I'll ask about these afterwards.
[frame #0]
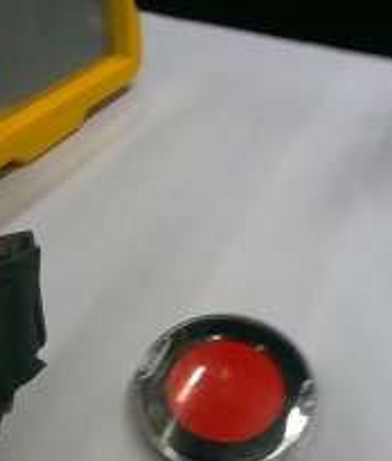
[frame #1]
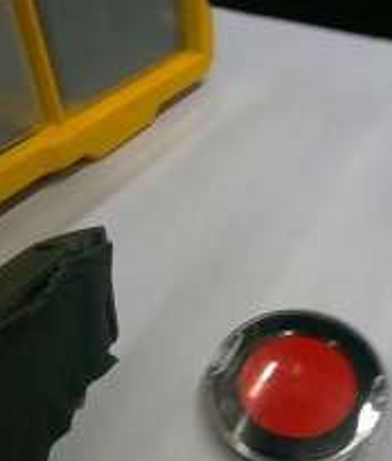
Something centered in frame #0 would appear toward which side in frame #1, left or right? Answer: Right
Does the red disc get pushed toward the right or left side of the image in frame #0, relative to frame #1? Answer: Left
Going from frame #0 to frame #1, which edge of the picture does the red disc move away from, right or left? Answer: Left
